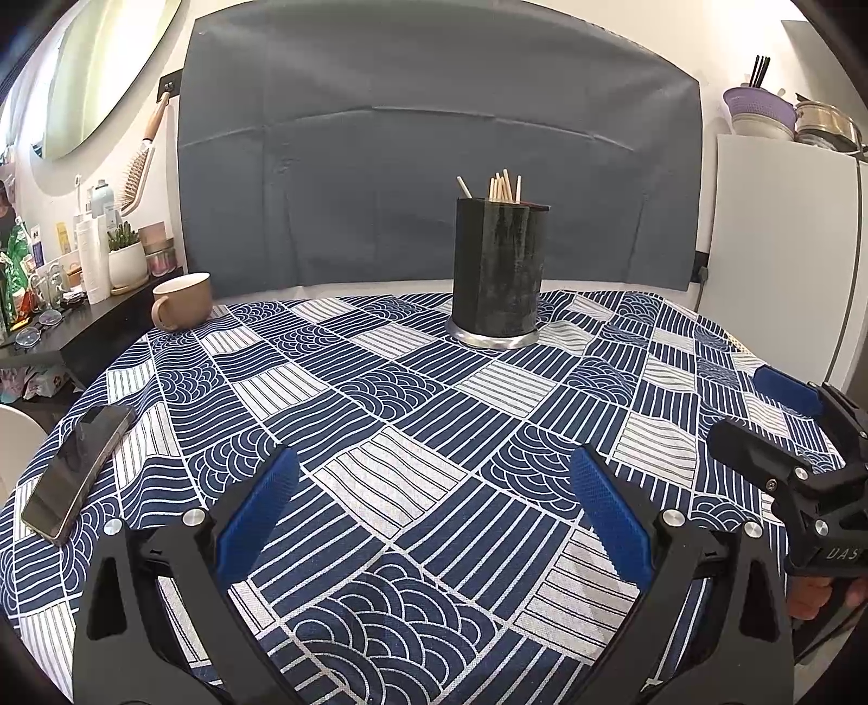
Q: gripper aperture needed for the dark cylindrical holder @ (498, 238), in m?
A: 0.10 m
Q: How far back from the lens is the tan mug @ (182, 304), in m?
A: 0.37 m
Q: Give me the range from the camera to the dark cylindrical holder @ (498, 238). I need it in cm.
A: 33 cm
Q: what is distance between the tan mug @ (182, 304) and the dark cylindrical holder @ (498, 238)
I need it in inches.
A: 17 in
